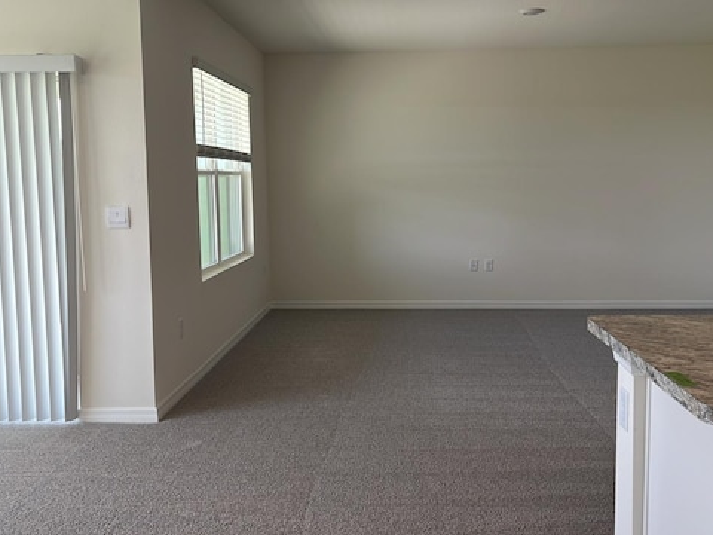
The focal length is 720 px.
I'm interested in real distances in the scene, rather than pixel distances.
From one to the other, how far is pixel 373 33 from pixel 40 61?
2957 millimetres

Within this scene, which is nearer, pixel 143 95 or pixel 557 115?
pixel 143 95

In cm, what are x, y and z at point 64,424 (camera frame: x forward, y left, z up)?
(375, 151, -81)

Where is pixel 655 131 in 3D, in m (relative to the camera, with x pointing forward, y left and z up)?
(6.59, -2.77, 1.26)

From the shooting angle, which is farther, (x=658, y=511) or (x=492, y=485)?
(x=492, y=485)

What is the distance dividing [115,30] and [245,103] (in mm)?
2498

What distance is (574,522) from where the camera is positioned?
261cm

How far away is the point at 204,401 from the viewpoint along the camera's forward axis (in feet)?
13.6

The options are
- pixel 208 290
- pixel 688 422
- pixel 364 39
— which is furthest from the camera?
pixel 364 39

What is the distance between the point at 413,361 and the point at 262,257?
2.20 m

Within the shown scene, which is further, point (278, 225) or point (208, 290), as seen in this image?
point (278, 225)

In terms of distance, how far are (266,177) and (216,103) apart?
66.6 inches

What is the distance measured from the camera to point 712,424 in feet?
4.24

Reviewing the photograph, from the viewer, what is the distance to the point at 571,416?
149 inches

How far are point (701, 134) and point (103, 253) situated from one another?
17.8 ft

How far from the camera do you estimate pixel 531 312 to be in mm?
6660

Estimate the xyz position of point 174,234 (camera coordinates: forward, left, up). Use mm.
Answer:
(4126, 1037, 191)

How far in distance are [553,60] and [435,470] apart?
4.68 metres

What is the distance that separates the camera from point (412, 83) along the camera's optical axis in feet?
22.0

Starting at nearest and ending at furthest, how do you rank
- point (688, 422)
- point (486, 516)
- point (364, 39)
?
1. point (688, 422)
2. point (486, 516)
3. point (364, 39)

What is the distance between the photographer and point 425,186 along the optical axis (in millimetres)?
6838

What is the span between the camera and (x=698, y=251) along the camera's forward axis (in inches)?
264

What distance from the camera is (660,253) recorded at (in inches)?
265
